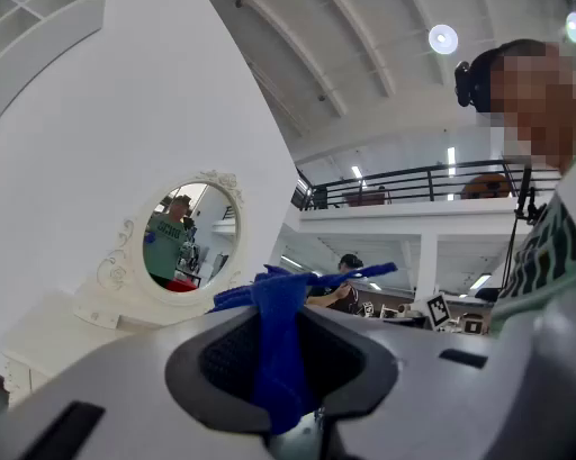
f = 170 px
camera depth of the blue cloth at column 280, row 322: 10.2 cm
camera depth of point column 289, row 218: 357.9 cm
camera depth of point column 340, row 230: 308.8 cm
camera depth of point column 226, row 238: 91.2 cm
camera depth of point column 243, row 123: 95.9 cm
camera depth of point column 170, row 161: 65.8 cm
Euclidean the blue cloth at column 280, row 322–point column 226, row 238: 87.8 cm
